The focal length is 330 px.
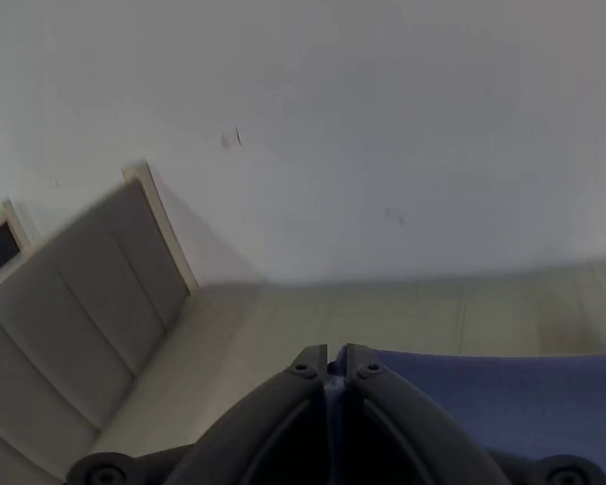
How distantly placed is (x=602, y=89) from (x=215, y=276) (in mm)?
1078

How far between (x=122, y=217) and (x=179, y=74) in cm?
34.8

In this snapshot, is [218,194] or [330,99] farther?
[218,194]

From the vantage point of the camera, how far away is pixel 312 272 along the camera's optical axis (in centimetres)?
83.1

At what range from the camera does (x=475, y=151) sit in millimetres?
576

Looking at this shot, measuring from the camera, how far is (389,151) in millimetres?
623

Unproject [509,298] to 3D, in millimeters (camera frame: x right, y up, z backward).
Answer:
(441, -131, -606)

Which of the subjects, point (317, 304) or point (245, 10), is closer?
point (245, 10)

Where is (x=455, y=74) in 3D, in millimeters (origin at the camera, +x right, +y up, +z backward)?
(282, 313, -506)

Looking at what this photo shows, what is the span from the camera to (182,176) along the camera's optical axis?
76.8cm

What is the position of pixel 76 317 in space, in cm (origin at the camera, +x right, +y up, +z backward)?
(-44.7, -15.6, -54.1)

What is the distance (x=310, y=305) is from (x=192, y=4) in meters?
0.718

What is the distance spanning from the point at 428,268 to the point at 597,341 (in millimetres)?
425

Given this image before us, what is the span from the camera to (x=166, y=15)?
0.553 m

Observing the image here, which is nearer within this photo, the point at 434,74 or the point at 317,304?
the point at 434,74

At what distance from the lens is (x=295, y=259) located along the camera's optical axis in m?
0.825

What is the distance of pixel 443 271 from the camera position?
0.734 meters

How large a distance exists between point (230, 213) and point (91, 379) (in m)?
0.503

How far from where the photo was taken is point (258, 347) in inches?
26.57

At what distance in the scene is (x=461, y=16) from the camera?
443 mm

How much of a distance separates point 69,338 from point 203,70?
60.7 centimetres
